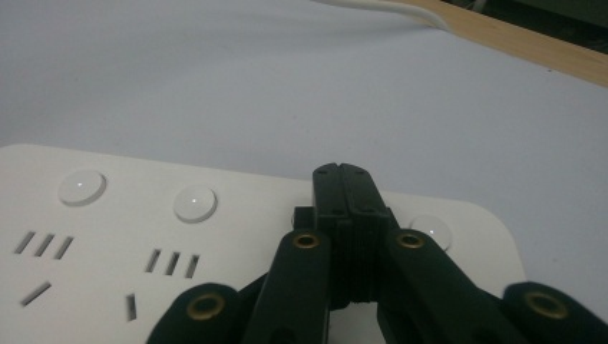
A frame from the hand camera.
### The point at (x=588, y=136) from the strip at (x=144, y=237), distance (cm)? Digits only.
25

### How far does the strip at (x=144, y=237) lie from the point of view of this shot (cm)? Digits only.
10

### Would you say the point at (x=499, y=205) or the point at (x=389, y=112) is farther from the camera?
point at (x=389, y=112)

